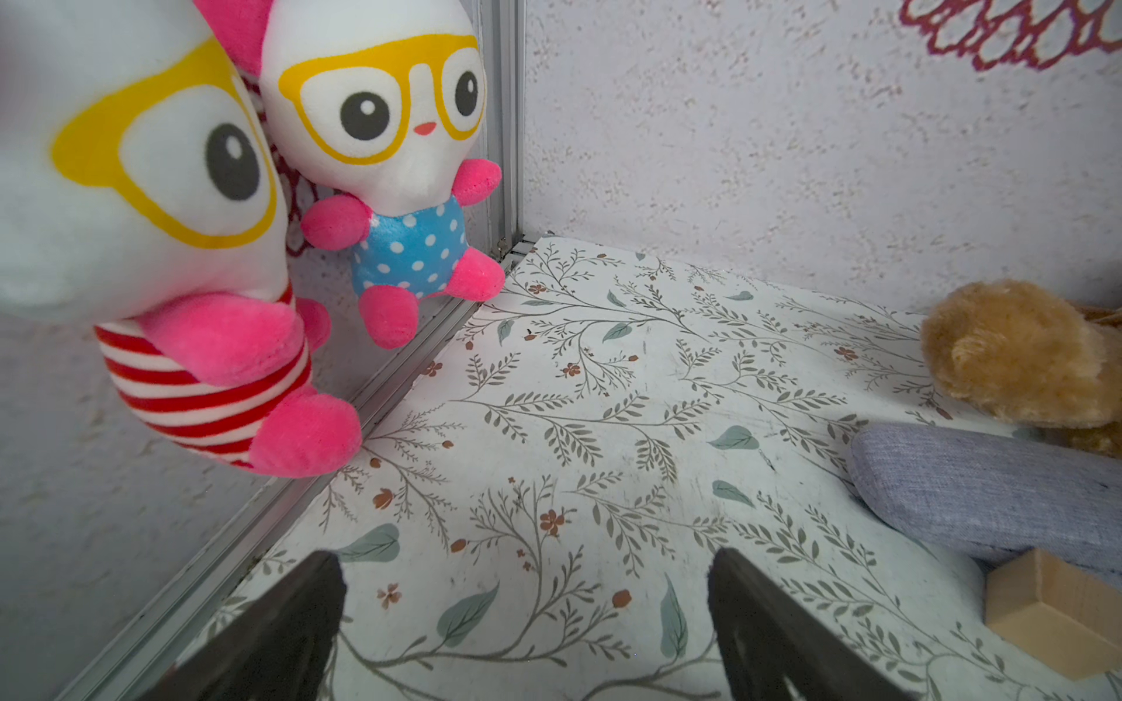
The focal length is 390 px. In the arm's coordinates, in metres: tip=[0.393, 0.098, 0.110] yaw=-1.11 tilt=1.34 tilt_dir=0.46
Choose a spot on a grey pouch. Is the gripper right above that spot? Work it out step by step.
Grey pouch: pixel (994, 491)
Spot straight below the gripper: (535, 682)
Error right in the picture ≈ 0.214 m
Error up in the picture ≈ 0.057 m
Picture right, in the arm's axes = (cos(yaw), sin(yaw)) = (cos(-1.11), sin(-1.11)) = (0.445, -0.896)
Picture up, in the arm's axes = (-sin(yaw), cos(yaw)) = (0.896, 0.445)
Move = error right × picture right + error up × picture up = 0.214 × (0.445, -0.896) + 0.057 × (0.896, 0.445) = (0.146, -0.166) m
New position = tip + move = (0.393, 0.098) + (0.146, -0.166) = (0.539, -0.068) m
Distance to move = √(0.146² + (-0.166)²) = 0.221 m
Lined up (within 0.02 m)? 0.221 ≥ 0.02, so no
